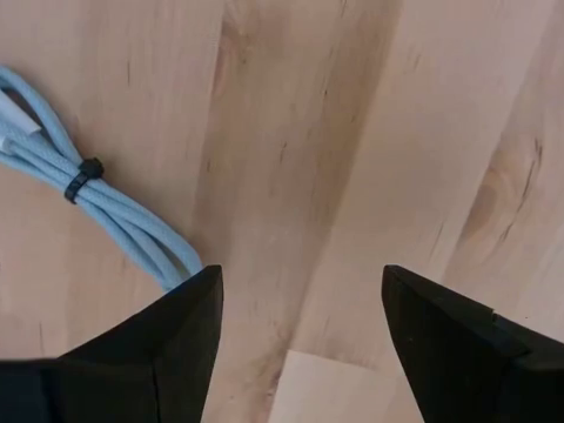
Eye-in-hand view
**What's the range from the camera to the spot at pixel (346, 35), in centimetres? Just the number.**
11.5

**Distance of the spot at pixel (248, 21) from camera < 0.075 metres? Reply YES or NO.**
NO

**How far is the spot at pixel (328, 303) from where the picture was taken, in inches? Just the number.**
5.7

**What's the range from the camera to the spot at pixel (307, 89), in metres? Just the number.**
0.120

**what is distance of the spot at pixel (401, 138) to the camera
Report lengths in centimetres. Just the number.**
12.3

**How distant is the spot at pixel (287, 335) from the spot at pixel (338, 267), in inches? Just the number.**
1.4

